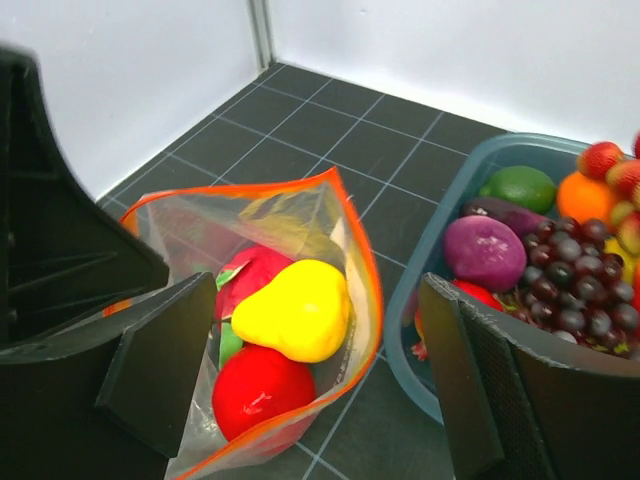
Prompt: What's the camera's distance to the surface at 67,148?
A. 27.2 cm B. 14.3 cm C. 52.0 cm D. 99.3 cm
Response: C

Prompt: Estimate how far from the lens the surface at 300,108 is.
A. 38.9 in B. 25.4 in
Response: B

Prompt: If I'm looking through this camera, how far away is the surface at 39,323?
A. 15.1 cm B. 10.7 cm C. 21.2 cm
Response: A

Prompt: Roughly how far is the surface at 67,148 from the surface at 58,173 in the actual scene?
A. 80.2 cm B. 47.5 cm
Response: B

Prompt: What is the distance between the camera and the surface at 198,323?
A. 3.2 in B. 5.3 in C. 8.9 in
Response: B

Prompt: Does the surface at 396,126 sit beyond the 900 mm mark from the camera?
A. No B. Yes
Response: A

